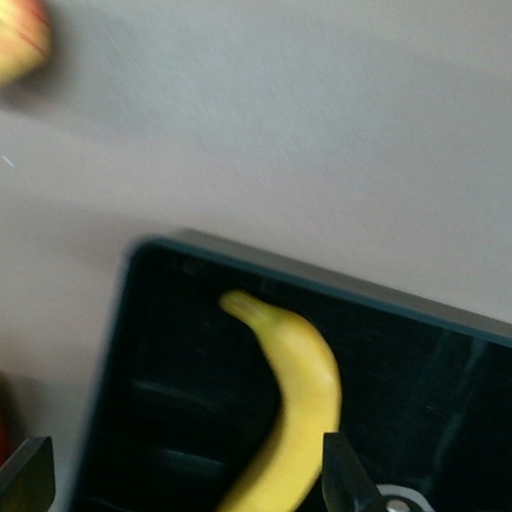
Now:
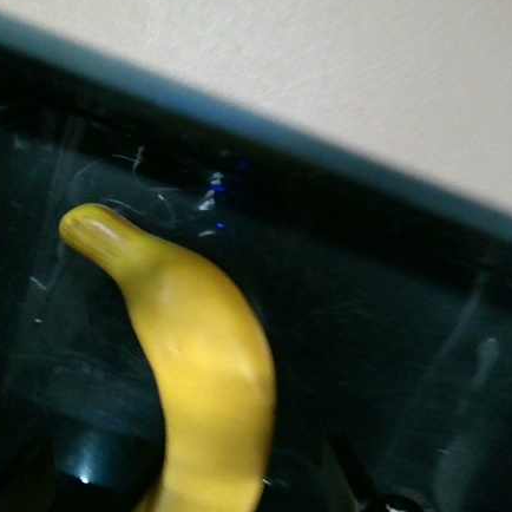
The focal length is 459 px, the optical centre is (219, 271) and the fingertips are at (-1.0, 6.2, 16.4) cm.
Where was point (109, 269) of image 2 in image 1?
[248, 323]
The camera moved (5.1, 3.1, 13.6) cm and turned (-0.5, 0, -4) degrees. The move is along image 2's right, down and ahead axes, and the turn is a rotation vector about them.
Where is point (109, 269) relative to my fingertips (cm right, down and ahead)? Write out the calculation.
Match in image 1: (248, 323)
Lens distortion: small
Corrected for the turn = (248, 323) rotated by (0.5, 0, 4) degrees = (244, 321)
Disparity in x = 244 - 109 = 135 px
Pixels from centre = 244 - 219 = 25 px
Depth = (focal length × move right - pixels from centre × move ahead) / disparity = (459 × 5.1 - 25 × 13.6) / 135 = (2340.9 - 340) / 135 = 2000.9 / 135 = 14.8 cm
Right of the camera = (x - centre x) × depth / focal length = (109 - 219) × 14.8 / 459 = -3.5 cm
Down from the camera = (y - centre y) × depth / focal length = (269 - 271) × 14.8 / 459 = -0.1 cm
From the fingertips = (right, down, depth) - fingertips = (-3.5, -0.1, 14.8) - (-1.0, 6.2, 16.4) = (-2.5, -6.3, -1.6) cm
Would the fingertips close on that exact spot? no
